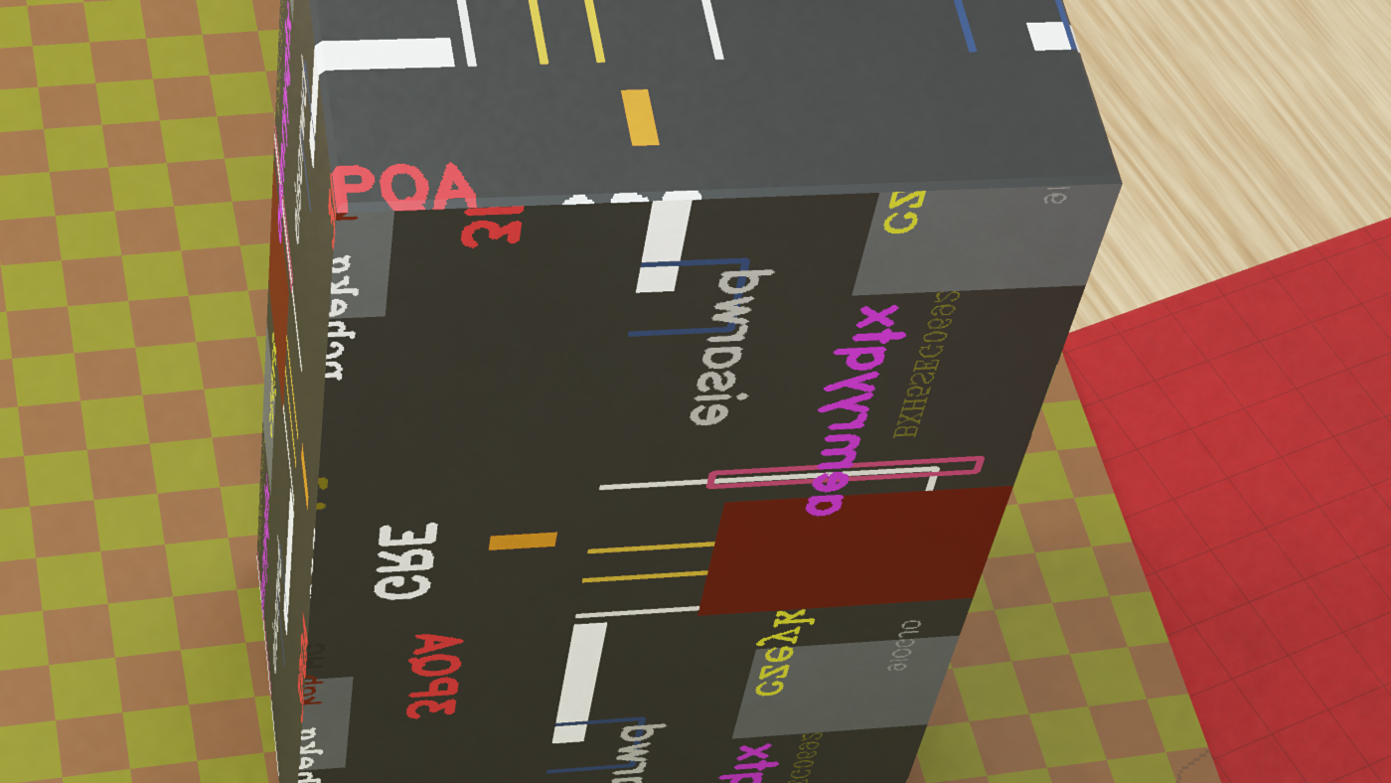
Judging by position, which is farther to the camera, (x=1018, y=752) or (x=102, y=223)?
(x=102, y=223)

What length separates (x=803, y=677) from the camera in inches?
18.44

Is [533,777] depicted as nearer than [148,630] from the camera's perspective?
Yes

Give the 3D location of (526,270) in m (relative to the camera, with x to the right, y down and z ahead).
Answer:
(-0.021, -0.015, 0.382)

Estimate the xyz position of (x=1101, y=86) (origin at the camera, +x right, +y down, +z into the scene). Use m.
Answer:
(0.211, -0.158, 1.625)

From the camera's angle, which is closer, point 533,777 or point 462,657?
point 462,657

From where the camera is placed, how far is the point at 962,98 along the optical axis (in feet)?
1.284

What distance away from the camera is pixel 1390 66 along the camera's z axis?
1.664 m

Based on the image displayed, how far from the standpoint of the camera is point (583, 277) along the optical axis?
0.385 meters

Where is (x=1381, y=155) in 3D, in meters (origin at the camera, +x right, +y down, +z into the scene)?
(0.355, -0.122, 1.622)

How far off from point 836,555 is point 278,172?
9.7cm

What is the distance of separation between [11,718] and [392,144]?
177mm

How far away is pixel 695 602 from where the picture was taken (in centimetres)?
44.7

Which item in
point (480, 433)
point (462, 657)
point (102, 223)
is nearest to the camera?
point (480, 433)

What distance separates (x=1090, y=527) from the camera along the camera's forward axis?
1.852 feet

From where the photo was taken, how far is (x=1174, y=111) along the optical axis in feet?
5.319

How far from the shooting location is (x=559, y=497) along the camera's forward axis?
1.381ft

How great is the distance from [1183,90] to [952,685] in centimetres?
113.1

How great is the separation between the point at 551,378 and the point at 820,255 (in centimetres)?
3.9

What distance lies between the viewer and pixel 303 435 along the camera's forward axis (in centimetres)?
42.8

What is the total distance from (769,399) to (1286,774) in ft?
0.557

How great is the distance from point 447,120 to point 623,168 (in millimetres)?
22

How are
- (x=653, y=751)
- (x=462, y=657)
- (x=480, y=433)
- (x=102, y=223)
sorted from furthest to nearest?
1. (x=102, y=223)
2. (x=653, y=751)
3. (x=462, y=657)
4. (x=480, y=433)
